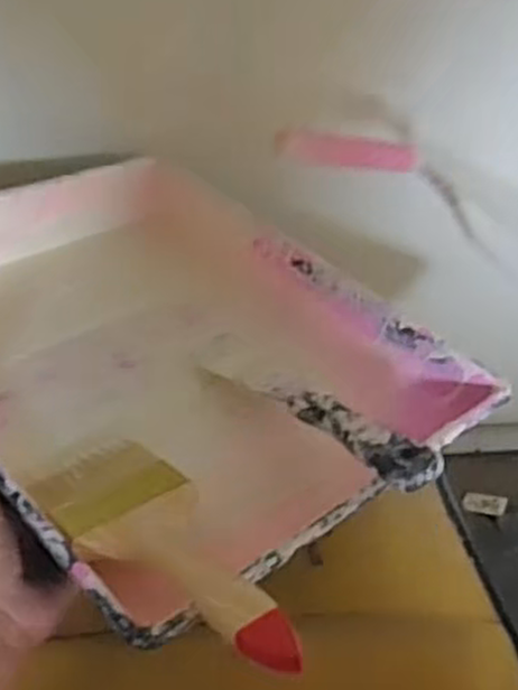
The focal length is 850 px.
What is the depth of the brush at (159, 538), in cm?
38.7
